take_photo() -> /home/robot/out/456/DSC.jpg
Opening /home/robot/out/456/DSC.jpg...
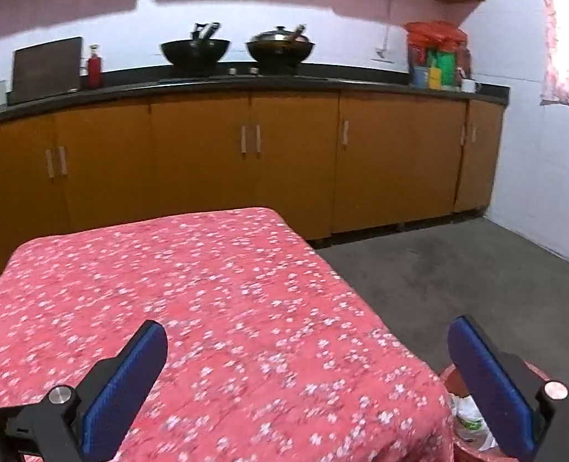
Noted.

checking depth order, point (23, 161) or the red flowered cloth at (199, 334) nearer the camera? The red flowered cloth at (199, 334)
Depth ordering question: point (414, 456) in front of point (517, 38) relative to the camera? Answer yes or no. Yes
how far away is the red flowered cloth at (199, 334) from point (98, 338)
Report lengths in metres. 0.122 meters
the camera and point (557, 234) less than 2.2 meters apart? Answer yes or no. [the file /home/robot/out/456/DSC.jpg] Yes
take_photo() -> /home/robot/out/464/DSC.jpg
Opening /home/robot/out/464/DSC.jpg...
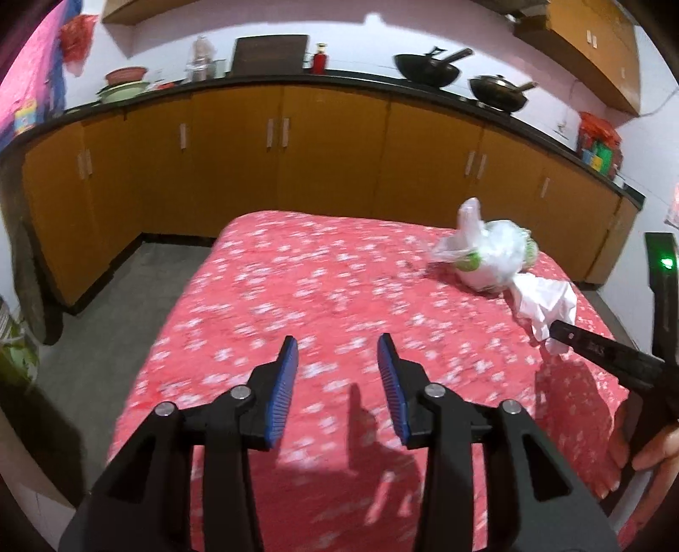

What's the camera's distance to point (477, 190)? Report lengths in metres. 0.924 meters
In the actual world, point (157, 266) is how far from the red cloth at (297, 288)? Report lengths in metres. 1.100 meters
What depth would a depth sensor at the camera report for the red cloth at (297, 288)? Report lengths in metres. 0.232 meters
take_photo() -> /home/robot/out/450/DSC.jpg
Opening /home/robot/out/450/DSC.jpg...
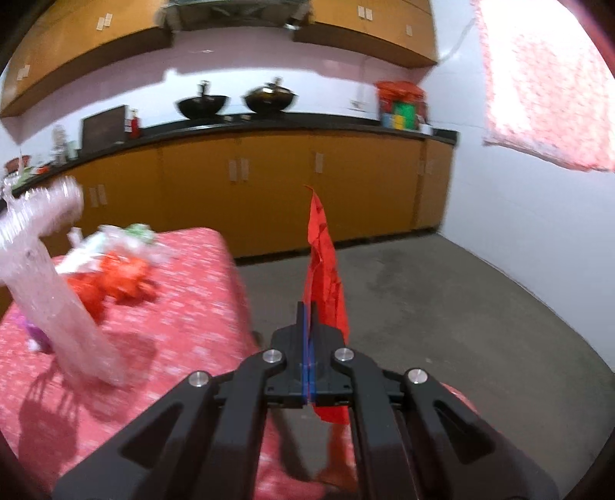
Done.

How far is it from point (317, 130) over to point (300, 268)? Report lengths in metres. 0.734 meters
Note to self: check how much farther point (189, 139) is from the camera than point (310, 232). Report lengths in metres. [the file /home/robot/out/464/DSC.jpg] 0.504 meters
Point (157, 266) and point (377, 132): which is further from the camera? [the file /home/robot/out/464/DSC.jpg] Point (157, 266)
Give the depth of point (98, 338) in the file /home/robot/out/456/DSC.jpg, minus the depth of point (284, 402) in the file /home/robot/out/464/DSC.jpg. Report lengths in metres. 0.255 meters
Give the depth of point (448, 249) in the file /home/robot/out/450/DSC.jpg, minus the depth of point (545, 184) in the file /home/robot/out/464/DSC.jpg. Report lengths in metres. 0.650 meters
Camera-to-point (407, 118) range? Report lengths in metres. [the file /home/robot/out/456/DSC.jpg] 1.456 meters
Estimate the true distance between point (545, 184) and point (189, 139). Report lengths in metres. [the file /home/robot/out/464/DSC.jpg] 1.547 meters
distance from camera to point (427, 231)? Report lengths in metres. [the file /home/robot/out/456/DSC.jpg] 1.755 meters
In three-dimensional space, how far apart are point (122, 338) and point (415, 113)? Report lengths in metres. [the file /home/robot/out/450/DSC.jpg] 2.073 meters
